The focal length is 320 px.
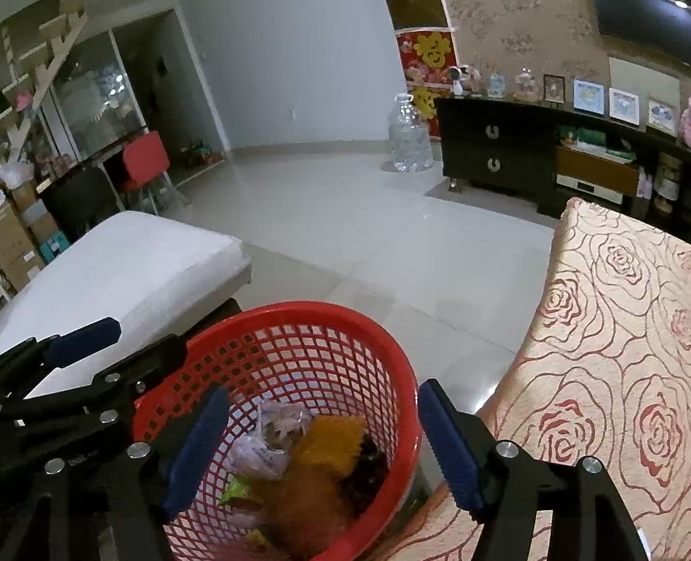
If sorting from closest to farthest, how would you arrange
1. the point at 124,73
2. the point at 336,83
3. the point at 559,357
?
1. the point at 559,357
2. the point at 336,83
3. the point at 124,73

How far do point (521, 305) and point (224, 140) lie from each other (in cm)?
346.0

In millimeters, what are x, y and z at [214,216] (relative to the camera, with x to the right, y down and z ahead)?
(-812, -416, 1864)

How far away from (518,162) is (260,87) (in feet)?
7.486

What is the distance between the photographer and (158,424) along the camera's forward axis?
200mm

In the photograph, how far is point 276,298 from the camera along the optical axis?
1.040 m

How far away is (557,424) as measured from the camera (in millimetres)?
175

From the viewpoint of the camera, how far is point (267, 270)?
1.187 m

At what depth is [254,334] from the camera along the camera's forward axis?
251 mm

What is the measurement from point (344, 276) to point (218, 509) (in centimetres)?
87.6

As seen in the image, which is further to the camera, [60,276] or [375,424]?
[60,276]

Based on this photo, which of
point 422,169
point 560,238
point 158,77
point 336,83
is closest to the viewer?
point 560,238

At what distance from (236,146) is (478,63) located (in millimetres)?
2693

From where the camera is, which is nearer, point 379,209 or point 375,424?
point 375,424

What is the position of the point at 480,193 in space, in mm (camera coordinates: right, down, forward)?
(602, -393, 1308)

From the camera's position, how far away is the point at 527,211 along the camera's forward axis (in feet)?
3.721

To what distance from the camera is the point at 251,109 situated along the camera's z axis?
2620mm

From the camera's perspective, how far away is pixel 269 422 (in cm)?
25.9

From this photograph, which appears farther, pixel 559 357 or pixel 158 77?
pixel 158 77

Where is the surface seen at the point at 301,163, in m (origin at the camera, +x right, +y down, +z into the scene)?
(-0.314, -0.864, 2.237)

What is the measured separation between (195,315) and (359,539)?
0.424m

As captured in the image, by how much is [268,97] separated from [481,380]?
106.45 inches

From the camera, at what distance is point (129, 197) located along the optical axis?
1.940 metres
